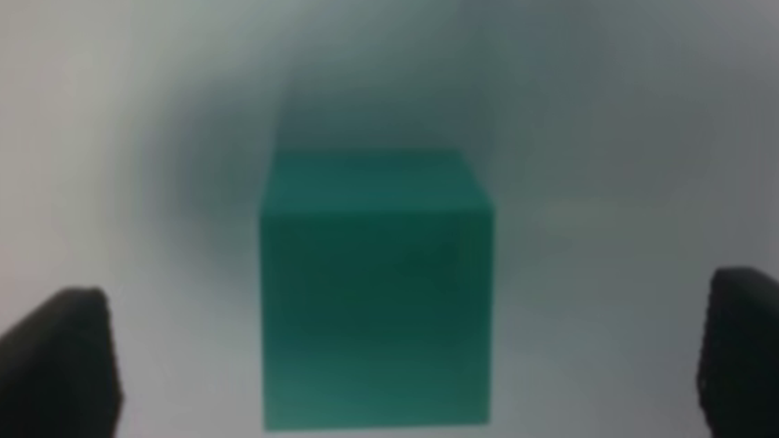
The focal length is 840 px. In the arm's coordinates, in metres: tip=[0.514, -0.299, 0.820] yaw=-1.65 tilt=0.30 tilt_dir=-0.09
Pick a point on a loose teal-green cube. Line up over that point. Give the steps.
Loose teal-green cube: at (374, 286)
Where the gripper would land: (382, 277)
Offset right in the picture ~ -0.001 m
Offset up in the picture ~ -0.002 m
Picture right, in the arm's axes = (cos(yaw), sin(yaw)) = (cos(-1.65), sin(-1.65)) = (-0.079, -0.997)
Picture up, in the arm's axes = (-sin(yaw), cos(yaw)) = (0.997, -0.079)
Move = offset right * picture right + offset up * picture up = -0.001 * (-0.079, -0.997) + (-0.002) * (0.997, -0.079) = (-0.002, 0.001) m
New position = tip + move = (0.514, -0.299) + (-0.002, 0.001) = (0.512, -0.298) m
Length of the move = sqrt((-0.002)**2 + 0.001**2) = 0.002 m
Lined up already (within 0.02 m)? 0.002 < 0.02, so yes
